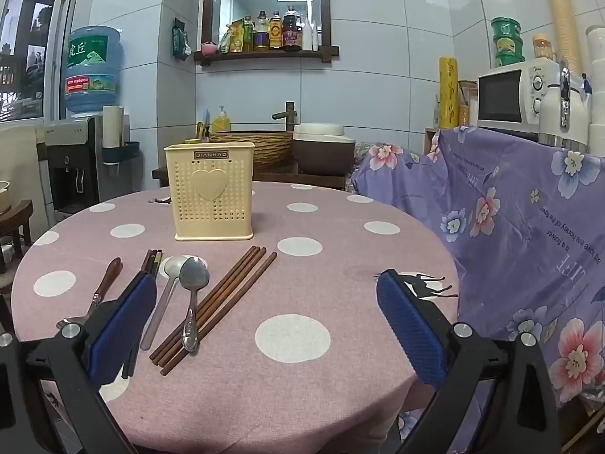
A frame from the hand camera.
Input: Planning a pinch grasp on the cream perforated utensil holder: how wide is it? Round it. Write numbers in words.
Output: Thirteen centimetres.
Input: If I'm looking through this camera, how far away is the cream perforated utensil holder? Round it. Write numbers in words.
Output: Forty-two centimetres.
